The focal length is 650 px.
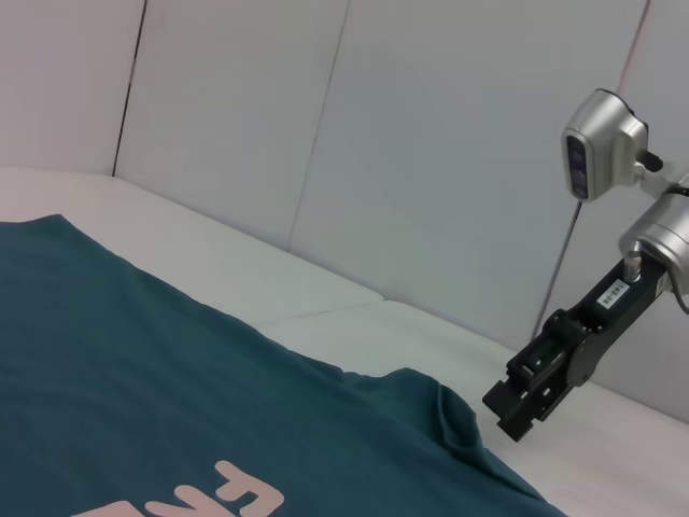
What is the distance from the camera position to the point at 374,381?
1.870ft

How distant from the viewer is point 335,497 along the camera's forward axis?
38.8 cm

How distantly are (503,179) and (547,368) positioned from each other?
39.0cm

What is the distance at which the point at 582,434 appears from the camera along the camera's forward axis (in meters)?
0.598

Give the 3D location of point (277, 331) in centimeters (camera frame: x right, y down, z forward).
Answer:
(-5.9, 6.7, 64.0)

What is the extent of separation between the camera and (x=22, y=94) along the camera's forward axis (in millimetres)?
988

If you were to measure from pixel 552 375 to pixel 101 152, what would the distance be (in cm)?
89.9

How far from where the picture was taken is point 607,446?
1.928ft

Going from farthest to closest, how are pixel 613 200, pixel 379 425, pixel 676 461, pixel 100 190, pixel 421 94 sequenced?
pixel 100 190, pixel 421 94, pixel 613 200, pixel 676 461, pixel 379 425

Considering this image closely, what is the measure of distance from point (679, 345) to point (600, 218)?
0.534ft

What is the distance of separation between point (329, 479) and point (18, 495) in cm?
17.2

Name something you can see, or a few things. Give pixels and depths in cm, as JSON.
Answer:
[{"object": "shirt", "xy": [130, 367], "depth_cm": 47.8}]

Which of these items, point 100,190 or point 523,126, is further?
point 100,190

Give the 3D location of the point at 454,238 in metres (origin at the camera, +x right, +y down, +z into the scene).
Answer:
(0.152, -0.032, 0.853)

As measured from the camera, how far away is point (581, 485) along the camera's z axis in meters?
0.497

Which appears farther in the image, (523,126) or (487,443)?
(523,126)

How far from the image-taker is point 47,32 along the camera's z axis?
0.988 meters

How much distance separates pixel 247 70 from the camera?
3.341 feet
